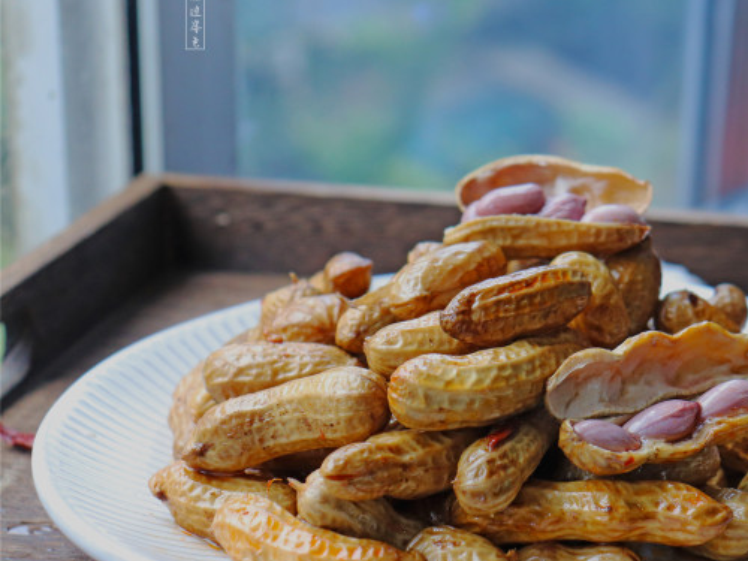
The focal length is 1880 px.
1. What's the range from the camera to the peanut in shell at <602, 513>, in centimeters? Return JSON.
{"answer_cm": 39.5}
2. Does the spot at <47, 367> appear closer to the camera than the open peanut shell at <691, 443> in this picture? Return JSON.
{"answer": false}
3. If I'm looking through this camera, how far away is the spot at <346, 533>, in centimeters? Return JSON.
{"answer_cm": 39.0}
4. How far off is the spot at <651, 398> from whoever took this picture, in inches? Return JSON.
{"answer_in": 16.3}
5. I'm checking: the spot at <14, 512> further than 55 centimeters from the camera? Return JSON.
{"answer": false}
